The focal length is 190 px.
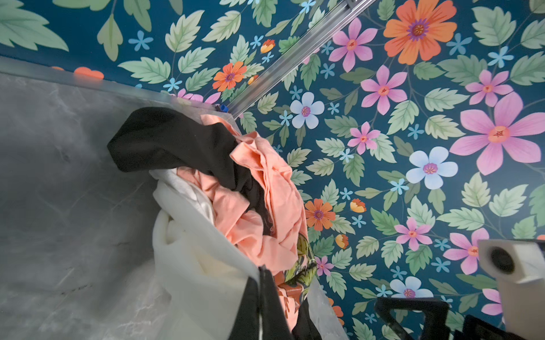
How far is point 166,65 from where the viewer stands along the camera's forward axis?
30.8cm

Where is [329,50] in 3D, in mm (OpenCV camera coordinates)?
(135, -270, 473)

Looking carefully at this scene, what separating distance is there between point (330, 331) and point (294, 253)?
0.279m

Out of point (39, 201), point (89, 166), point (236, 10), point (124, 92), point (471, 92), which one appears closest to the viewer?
point (39, 201)

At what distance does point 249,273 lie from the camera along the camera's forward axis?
89mm

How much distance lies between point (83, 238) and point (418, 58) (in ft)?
1.976

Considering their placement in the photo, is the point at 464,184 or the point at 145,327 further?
the point at 464,184

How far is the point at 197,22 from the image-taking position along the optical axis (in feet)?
0.910

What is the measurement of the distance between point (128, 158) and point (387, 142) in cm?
49.9

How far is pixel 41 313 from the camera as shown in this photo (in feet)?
0.395

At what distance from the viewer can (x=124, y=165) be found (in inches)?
7.68

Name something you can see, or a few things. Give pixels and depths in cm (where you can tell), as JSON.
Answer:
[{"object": "black garment", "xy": [171, 139], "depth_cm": 18.2}, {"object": "white fabric", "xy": [192, 251]}]

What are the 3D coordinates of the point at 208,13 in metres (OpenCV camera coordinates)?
(-0.094, -0.214, 0.277)

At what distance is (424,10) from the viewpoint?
15.98 inches

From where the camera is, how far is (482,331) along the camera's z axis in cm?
19.9

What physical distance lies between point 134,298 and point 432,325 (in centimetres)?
30.7

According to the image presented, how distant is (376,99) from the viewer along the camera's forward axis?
0.454 meters

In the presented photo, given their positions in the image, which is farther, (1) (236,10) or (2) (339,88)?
(2) (339,88)
